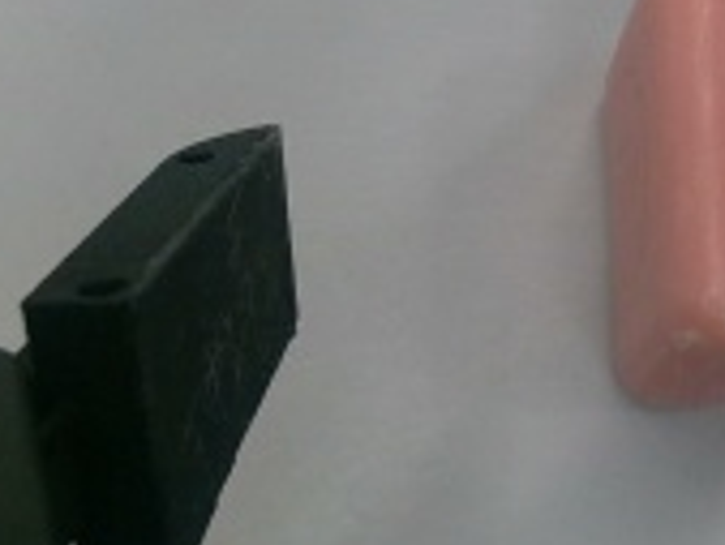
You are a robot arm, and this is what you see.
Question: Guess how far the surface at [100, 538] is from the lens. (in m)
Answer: 0.085 m

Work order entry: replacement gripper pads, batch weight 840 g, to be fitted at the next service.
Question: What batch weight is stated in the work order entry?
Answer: 840 g

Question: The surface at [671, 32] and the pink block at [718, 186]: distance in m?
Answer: 0.032 m

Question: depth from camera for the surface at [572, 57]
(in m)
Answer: 0.211 m

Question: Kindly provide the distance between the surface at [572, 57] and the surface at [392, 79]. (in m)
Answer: 0.042 m

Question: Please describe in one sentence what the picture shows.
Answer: A dark gripper finger with two holes in its top face extends from the left over a plain grey surface, while a smooth pink block is partly visible at the right edge.

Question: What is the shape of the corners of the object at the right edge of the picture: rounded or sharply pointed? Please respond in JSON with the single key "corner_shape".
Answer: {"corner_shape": "rounded"}

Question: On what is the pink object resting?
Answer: A plain, light grey surface

